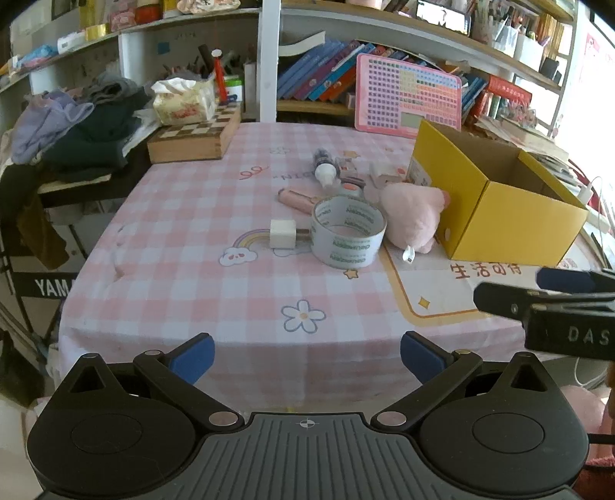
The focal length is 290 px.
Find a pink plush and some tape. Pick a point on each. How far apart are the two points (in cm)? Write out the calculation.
Pink plush: pixel (413, 209), depth ~ 29.3 cm
Tape: pixel (349, 226), depth ~ 36.0 cm
Difference across the image ~ 6.3 cm
Depth difference = 36.0 - 29.3 = 6.7 cm
Straight-line distance = sqrt(difference across the image**2 + depth difference**2) = sqrt(6.3**2 + 6.7**2) = 9.2 cm
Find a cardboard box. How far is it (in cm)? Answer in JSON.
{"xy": [509, 210], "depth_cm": 26.6}
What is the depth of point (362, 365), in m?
0.26
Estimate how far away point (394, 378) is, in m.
0.28
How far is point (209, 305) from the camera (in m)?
0.26
